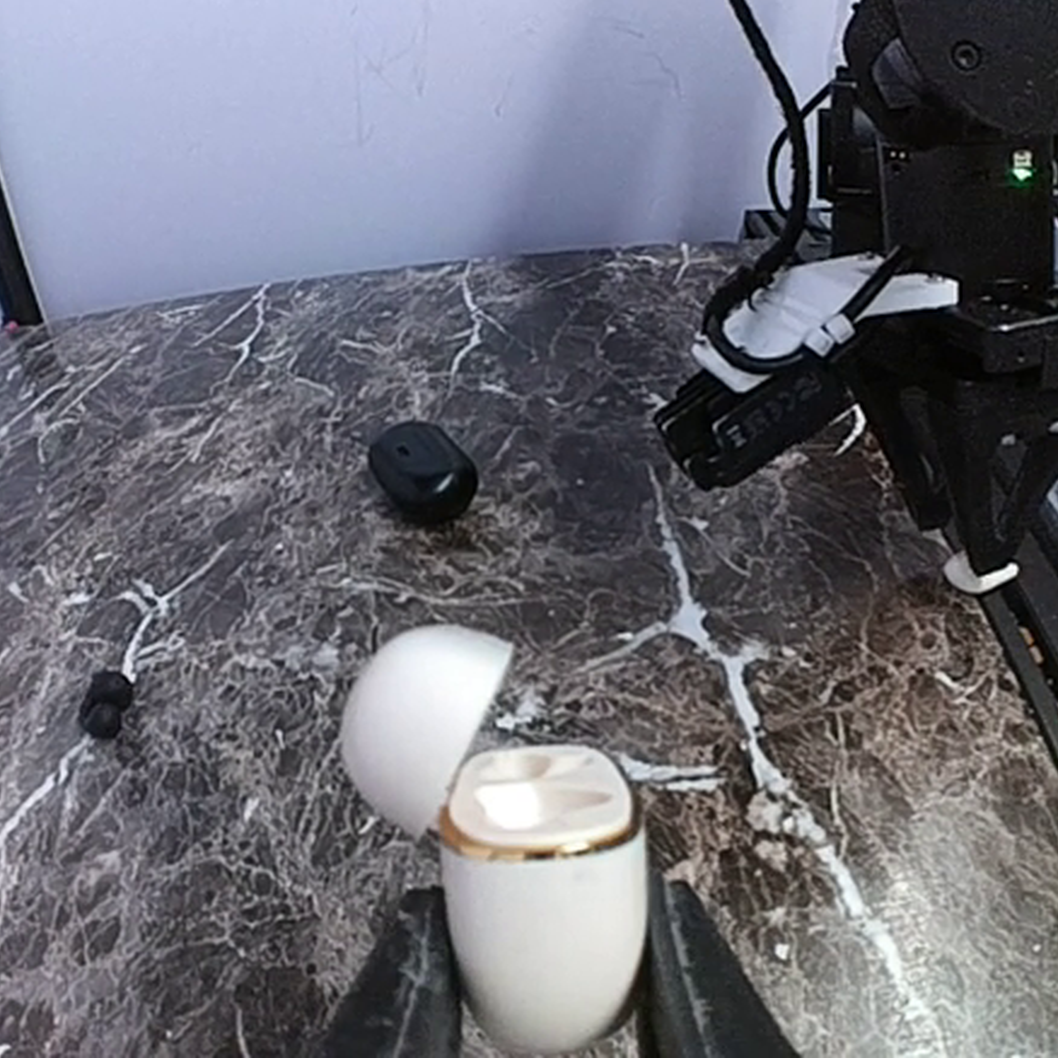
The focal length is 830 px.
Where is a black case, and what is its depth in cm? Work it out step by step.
Pixel: (423, 472)
Endpoints: (392, 502), (452, 442)
Span in the image = √((452 − 392)² + (502 − 442)²) = 85 px
True span ≈ 3.8 cm
Distance from the camera = focal length × true span ÷ span in the image = 830 × 3.8 ÷ 85 = 37.1 cm
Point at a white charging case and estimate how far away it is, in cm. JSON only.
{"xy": [544, 902], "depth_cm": 7.2}
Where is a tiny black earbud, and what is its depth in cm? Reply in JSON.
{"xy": [102, 704], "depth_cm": 27.2}
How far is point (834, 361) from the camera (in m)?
0.219
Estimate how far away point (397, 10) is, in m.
0.599
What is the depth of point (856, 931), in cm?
18.6
